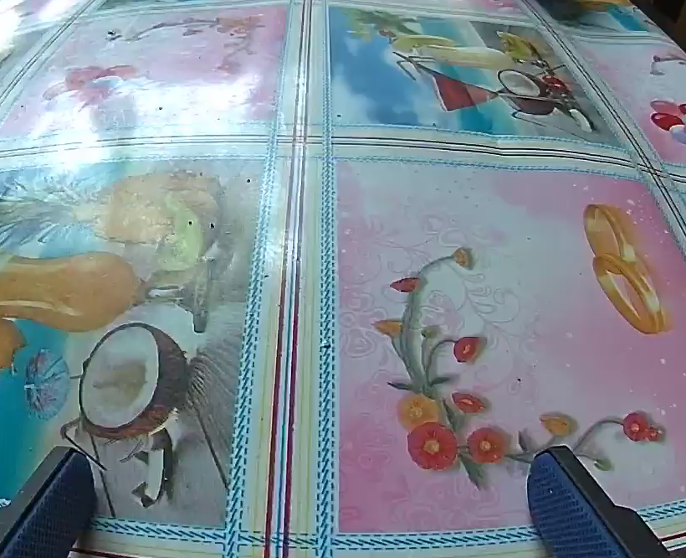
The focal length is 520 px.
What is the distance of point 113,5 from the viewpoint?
11.17 inches

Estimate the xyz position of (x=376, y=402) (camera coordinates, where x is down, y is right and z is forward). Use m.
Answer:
(0.030, 0.009, 0.124)

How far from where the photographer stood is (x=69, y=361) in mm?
126

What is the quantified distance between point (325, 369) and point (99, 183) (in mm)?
109

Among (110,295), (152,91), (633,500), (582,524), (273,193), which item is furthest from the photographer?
(152,91)

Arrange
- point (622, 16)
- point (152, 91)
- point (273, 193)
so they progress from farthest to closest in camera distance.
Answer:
point (622, 16) > point (152, 91) > point (273, 193)

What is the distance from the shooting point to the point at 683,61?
26.7 cm

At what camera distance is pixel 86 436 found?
113 mm

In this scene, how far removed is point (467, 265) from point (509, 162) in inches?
2.29

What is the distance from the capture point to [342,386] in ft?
0.415

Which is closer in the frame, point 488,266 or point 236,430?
point 236,430

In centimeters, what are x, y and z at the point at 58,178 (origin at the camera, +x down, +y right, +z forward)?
(-4.0, -10.6, 17.1)

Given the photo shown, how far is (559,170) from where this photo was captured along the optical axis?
0.614ft

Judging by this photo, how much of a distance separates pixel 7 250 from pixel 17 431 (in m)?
0.069

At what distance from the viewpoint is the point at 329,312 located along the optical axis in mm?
140

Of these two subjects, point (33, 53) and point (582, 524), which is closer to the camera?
point (582, 524)

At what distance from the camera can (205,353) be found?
0.427ft

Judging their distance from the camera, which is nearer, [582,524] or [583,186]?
[582,524]

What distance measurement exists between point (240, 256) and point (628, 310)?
0.122 meters

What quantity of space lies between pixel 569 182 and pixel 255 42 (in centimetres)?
16.3

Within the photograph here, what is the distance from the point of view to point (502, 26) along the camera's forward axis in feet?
0.908

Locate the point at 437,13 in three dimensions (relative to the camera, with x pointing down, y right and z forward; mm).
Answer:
(-161, 60, 281)

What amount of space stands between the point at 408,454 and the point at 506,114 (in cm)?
15.6
